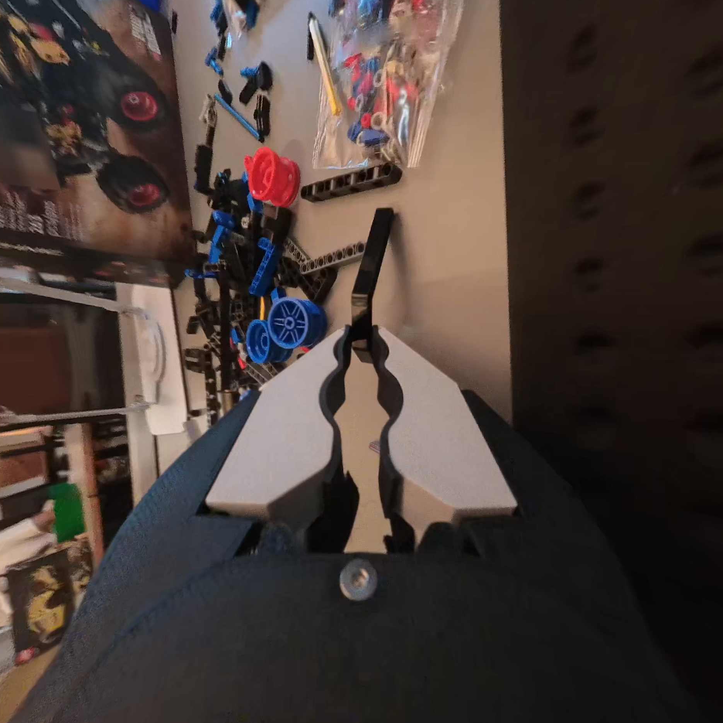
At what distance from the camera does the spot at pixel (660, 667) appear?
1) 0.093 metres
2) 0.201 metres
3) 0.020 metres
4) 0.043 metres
4)

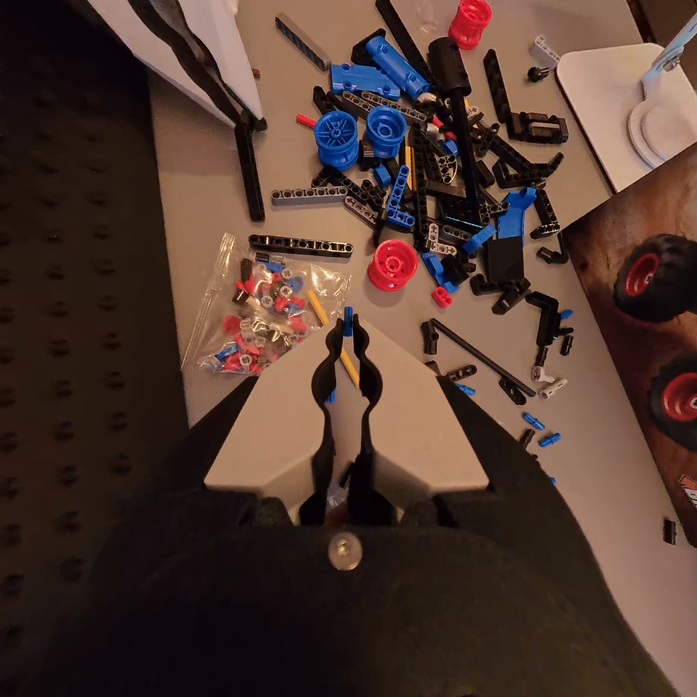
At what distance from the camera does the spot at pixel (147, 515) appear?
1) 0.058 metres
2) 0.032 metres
1)

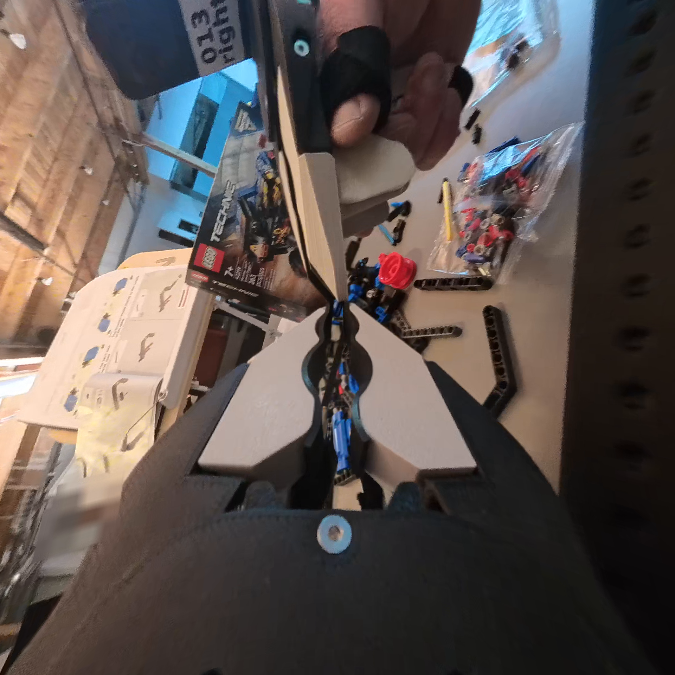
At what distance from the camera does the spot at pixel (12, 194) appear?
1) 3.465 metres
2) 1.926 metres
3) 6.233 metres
1)

